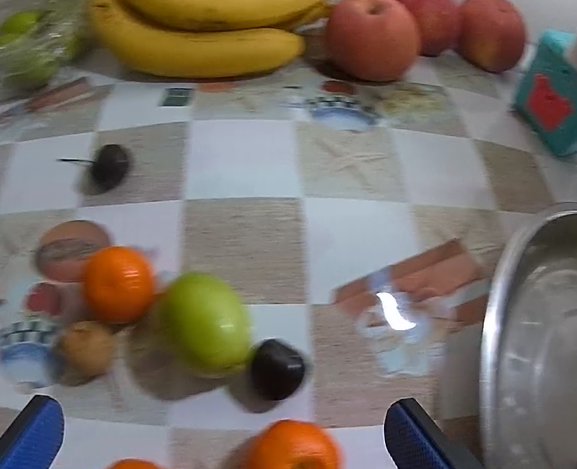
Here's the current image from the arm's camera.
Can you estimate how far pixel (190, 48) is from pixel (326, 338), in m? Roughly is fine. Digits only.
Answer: 0.21
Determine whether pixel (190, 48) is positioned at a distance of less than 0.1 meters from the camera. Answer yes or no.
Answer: No.
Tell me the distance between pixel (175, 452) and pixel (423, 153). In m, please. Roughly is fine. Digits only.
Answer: 0.23
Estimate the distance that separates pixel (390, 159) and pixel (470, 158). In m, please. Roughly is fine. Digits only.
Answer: 0.06
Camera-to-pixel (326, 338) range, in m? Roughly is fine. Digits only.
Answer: 0.18
